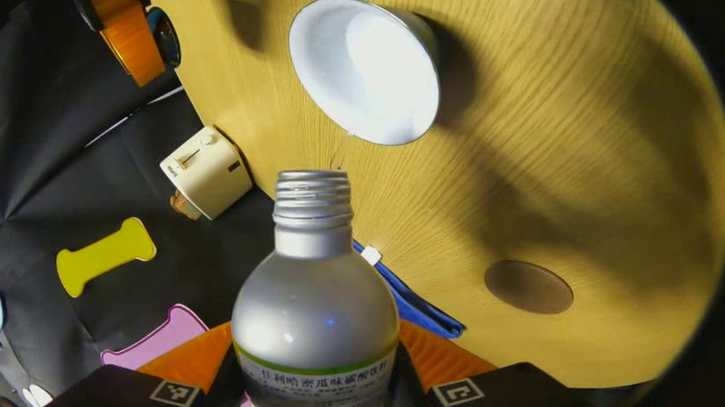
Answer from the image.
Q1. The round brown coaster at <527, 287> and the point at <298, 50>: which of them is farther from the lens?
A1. The round brown coaster at <527, 287> is the farther one.

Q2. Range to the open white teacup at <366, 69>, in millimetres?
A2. Close to 145 millimetres.

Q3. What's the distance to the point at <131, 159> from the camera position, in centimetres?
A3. That's 50.7 centimetres.

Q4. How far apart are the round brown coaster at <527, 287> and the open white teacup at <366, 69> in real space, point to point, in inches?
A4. 10.4 inches

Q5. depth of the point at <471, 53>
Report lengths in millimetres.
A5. I'd say 122 millimetres.

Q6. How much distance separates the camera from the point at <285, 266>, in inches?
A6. 3.4 inches.

